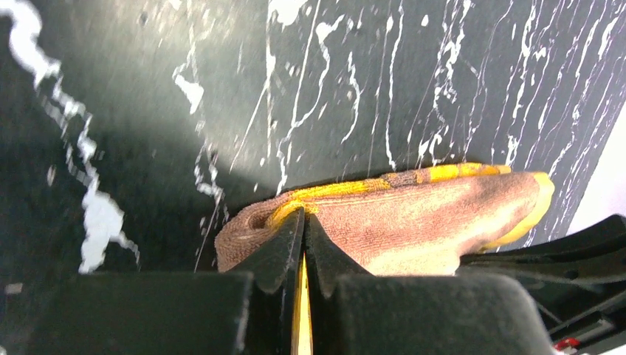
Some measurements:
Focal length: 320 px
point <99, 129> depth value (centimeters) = 9.3
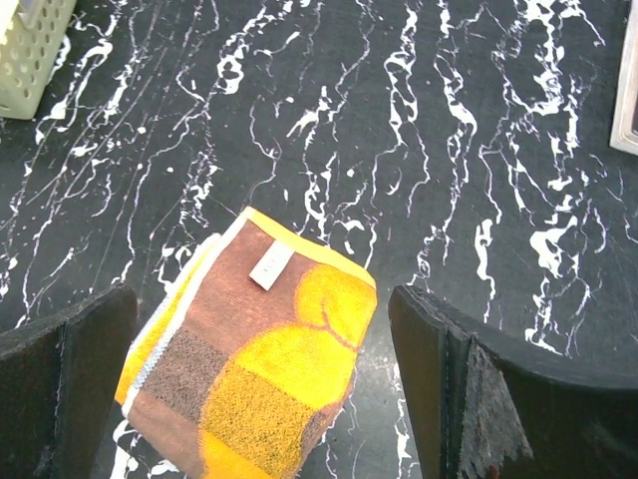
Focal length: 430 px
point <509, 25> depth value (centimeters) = 44.4
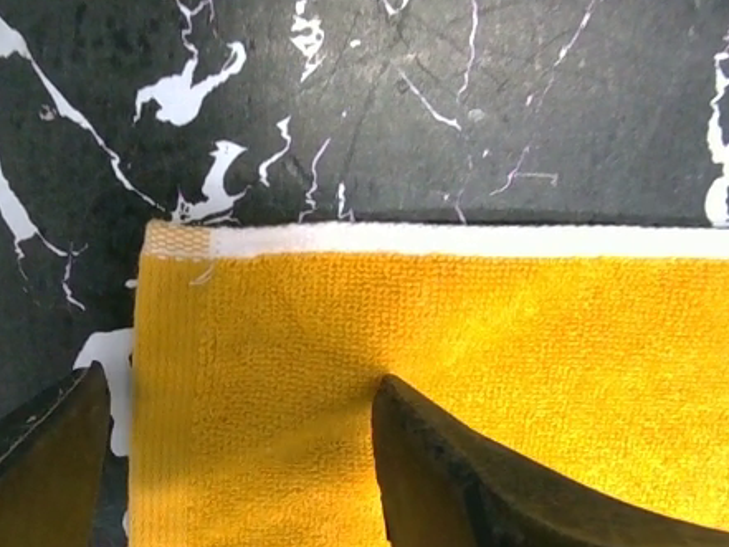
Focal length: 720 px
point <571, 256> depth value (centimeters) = 15.7
